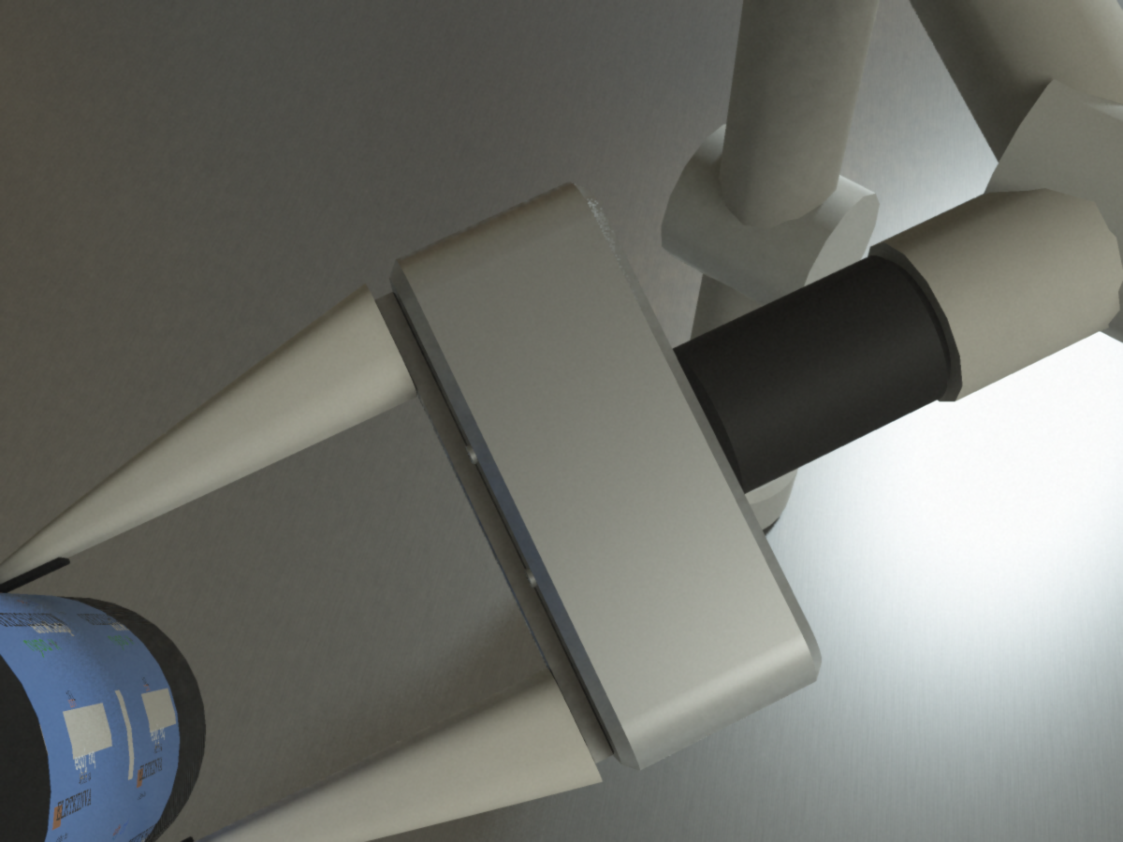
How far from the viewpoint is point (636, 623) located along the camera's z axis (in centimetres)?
34.8

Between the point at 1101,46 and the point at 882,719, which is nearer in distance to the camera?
the point at 1101,46

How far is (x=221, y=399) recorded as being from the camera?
1.190 feet

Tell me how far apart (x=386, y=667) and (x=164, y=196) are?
0.350 m

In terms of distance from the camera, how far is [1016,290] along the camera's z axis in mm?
366

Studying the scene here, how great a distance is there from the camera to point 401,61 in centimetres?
94.7

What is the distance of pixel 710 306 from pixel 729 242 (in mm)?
46

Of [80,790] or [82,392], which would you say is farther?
[82,392]

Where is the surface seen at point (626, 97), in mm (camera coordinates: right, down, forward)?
(43, -212, 938)

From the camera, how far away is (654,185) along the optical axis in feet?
2.890

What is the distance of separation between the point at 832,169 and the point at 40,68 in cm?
58.3

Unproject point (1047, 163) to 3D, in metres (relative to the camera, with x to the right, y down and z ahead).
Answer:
(0.128, -0.068, 0.375)

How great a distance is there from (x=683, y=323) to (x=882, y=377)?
1.447 ft

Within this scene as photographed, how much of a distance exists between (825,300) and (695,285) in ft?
1.500

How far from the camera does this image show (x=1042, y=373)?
79.6 cm

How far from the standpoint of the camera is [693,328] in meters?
0.644

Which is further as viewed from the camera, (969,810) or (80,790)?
(969,810)

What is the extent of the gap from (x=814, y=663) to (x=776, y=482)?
13.36 inches

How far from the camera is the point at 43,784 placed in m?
0.248

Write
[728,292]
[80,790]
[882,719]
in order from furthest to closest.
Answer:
[882,719] → [728,292] → [80,790]

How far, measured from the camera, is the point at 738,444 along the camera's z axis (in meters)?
0.360

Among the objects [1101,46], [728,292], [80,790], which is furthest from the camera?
[728,292]

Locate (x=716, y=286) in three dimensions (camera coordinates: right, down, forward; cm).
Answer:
(6.6, -5.7, 61.0)
